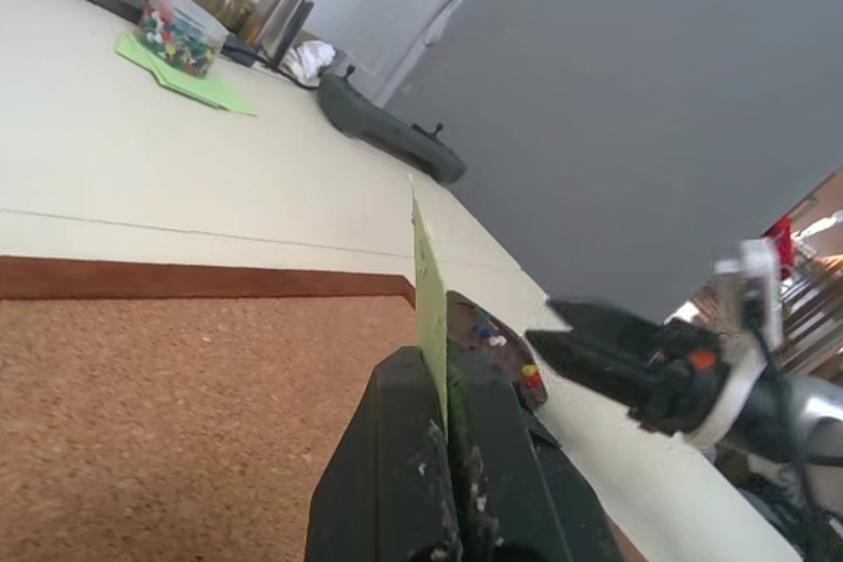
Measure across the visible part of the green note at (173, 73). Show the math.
True size ≈ 11.3 cm
Edge pixels: (117, 44), (254, 115)
Size in the image = sqrt((254 - 117)^2 + (115 - 44)^2) = 154 px
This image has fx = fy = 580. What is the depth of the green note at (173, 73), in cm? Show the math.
Depth = focal length * true size / size in the image = 580 * 11.3 / 154 = 42.6 cm
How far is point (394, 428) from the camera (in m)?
0.069
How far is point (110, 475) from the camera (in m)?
0.151
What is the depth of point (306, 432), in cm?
21.3
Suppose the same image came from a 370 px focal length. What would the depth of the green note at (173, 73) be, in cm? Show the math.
Depth = focal length * true size / size in the image = 370 * 11.3 / 154 = 27.1 cm
